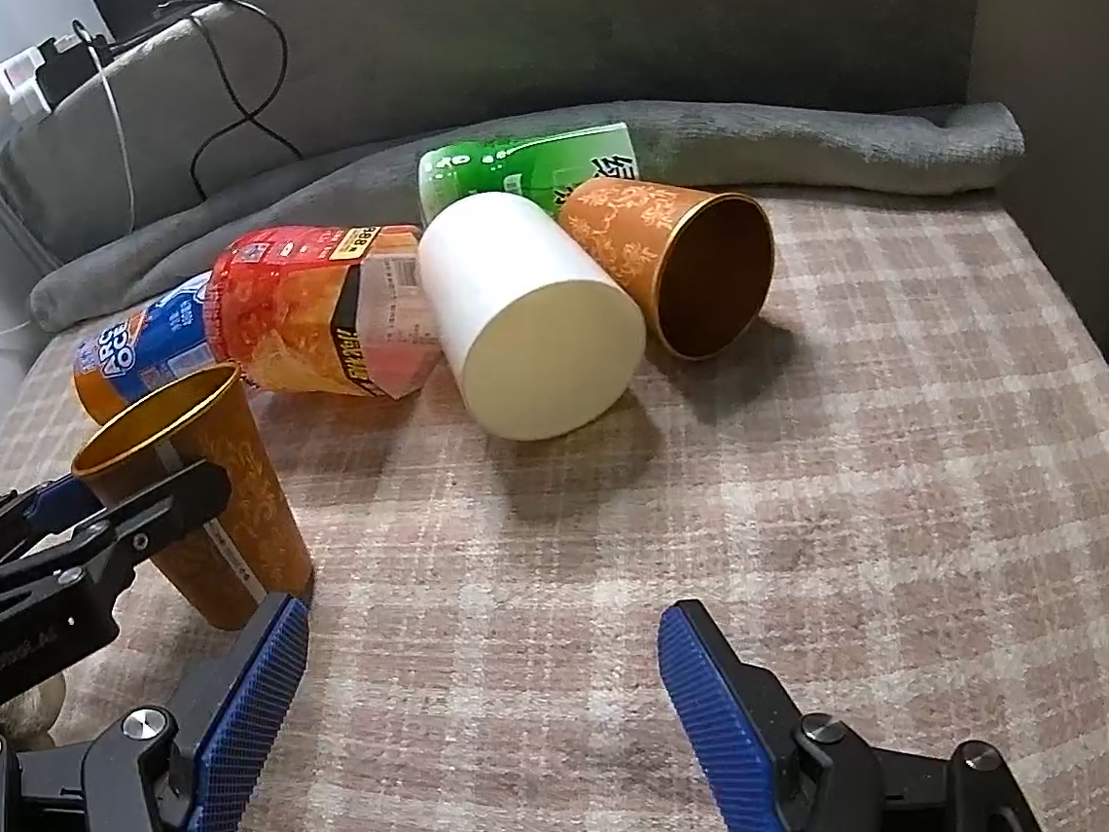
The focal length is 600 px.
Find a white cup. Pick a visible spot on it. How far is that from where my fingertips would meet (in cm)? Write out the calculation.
Where the fingertips would meet: pixel (481, 616), depth: about 12.9 cm
White cup: pixel (531, 321), depth: about 20.1 cm
Forward = object depth - fingertip depth = 20.1 - 12.9 = 7.2 cm
Right of the fingertips: about 1.8 cm
Down from the fingertips: about -8.1 cm
Distance = sqrt(forward^2 + right^2 + down^2) = sqrt(7.2^2 + 1.8^2 + (-8.1)^2) = 11.0 cm
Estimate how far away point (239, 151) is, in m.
0.40
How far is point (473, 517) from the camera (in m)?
0.24
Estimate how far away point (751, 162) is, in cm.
29.0
